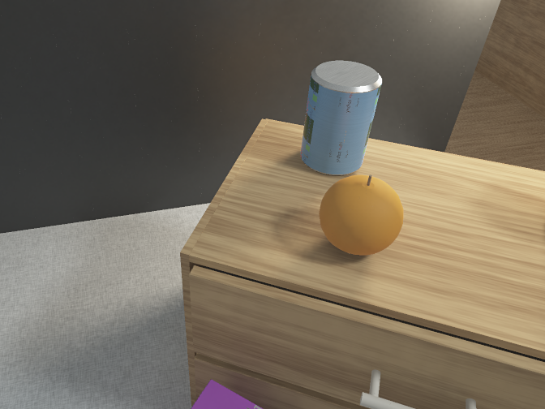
The 3D distance between pixel [170, 40] and the can near [339, 116] comes to 14 inches.
The can near [339, 116] appears at a camera distance of 19 inches.
In this image, pixel [454, 87] is behind pixel [118, 78] by roughly 9 inches.
Pixel [232, 306] lies at a distance from pixel [454, 87] of about 29 inches.
Weighing pixel [232, 306] against pixel [170, 40] for camera distance, the nearer is pixel [232, 306].
Going straight from pixel [478, 353] to pixel [118, 78] covers 24 inches.
Comparing pixel [478, 353] with pixel [421, 174], the object at greater depth is pixel [421, 174].
Taking depth into account, pixel [421, 174] and pixel [63, 51] are 21 inches apart.
